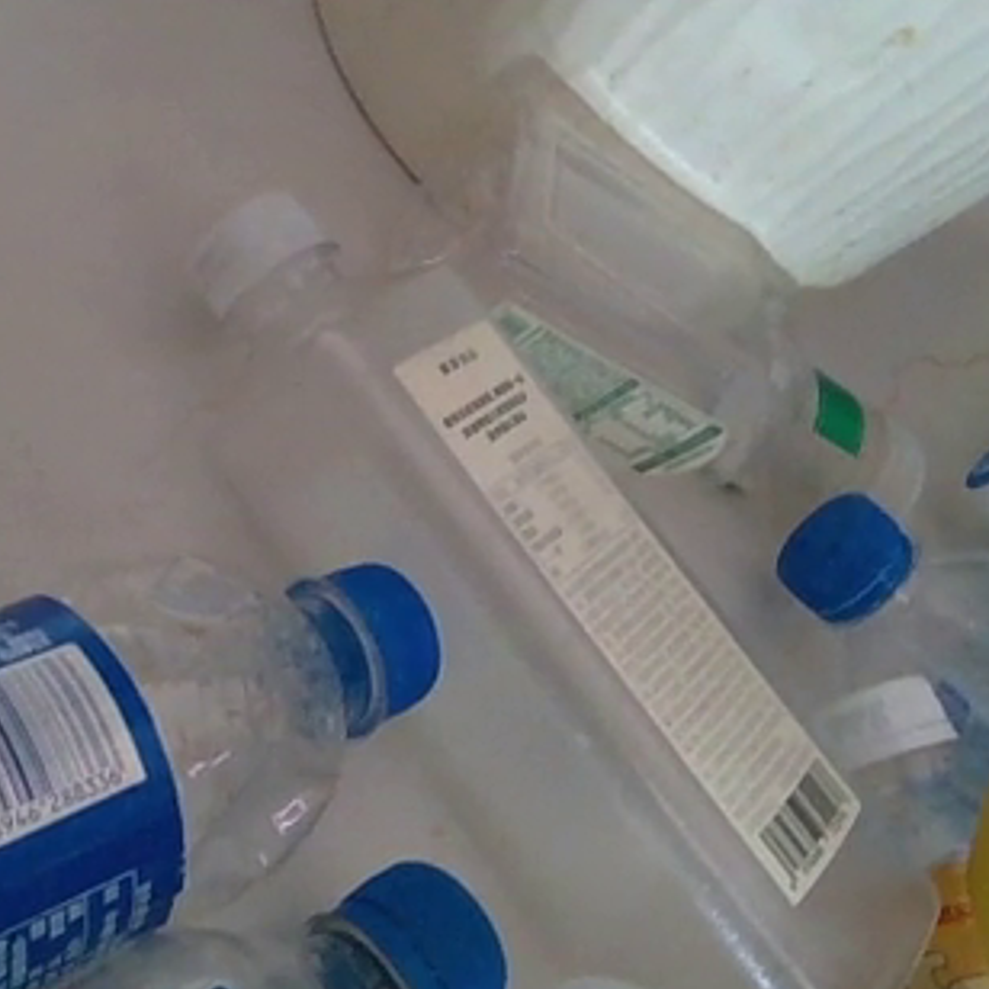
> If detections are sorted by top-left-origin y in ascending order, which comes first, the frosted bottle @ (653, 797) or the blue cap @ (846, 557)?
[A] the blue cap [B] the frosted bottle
A
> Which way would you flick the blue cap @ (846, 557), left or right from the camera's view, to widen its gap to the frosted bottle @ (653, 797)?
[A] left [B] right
B
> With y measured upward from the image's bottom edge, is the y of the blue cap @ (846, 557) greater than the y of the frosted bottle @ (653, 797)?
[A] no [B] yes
B
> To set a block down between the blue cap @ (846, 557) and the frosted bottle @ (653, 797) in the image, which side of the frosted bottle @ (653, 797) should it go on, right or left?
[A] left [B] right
B
